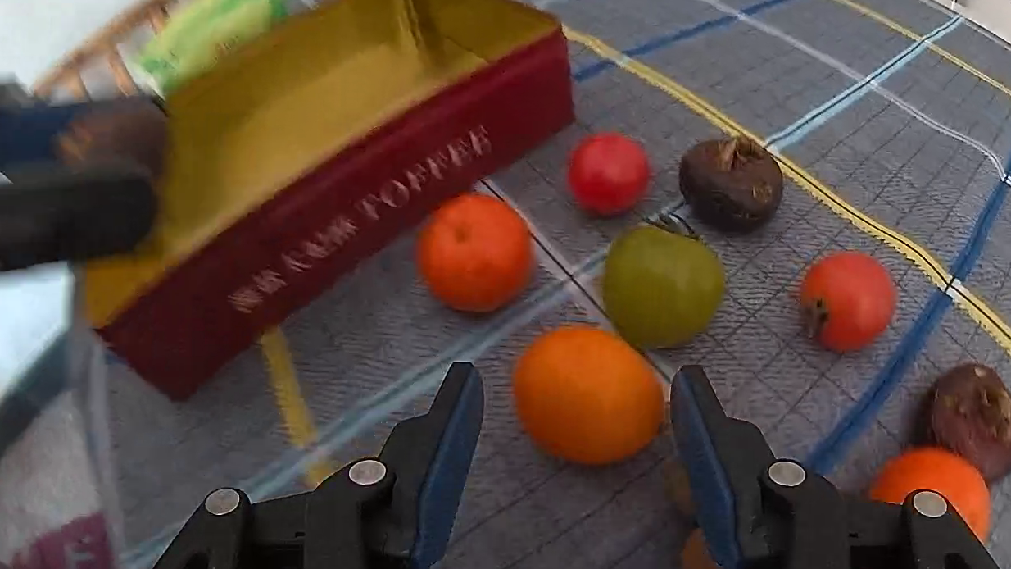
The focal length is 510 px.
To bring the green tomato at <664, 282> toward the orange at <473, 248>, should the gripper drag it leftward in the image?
yes

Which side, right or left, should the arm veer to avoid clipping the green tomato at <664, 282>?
left

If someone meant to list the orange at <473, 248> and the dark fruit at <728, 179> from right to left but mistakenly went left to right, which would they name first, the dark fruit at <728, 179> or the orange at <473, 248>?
the orange

